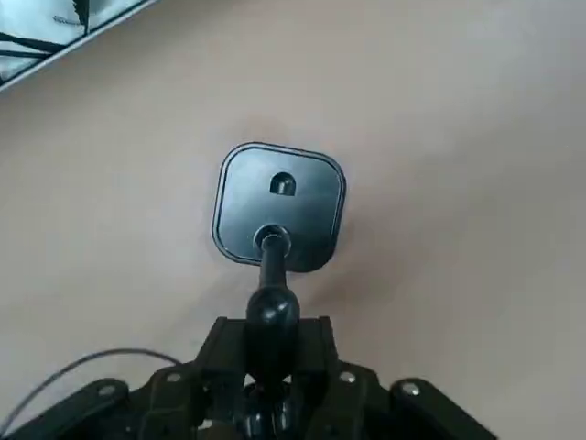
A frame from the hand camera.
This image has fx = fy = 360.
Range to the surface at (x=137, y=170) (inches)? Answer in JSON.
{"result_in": 14.2}

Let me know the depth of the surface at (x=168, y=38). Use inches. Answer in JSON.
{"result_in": 13.9}

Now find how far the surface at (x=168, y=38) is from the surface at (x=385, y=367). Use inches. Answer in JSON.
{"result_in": 16.2}

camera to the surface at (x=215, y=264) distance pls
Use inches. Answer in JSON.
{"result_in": 14.6}

